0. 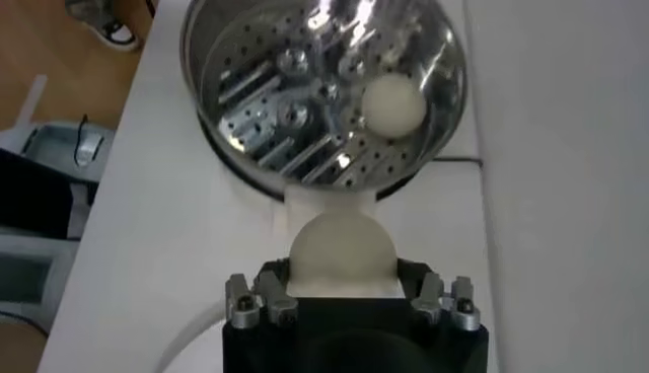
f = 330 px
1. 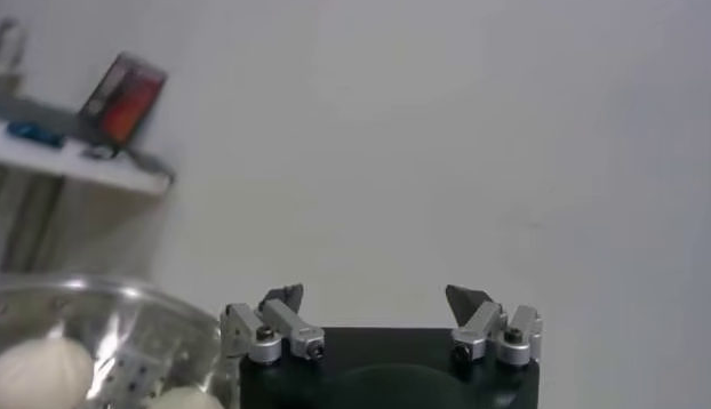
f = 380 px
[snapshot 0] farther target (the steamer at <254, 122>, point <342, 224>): steamer at <254, 122>
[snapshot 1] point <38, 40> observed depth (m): 1.286
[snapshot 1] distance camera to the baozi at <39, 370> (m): 0.299
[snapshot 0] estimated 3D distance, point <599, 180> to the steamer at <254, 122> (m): 0.387
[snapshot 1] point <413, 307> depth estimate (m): 0.464
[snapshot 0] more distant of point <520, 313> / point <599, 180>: point <520, 313>
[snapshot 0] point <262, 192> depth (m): 0.350
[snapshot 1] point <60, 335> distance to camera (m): 0.380
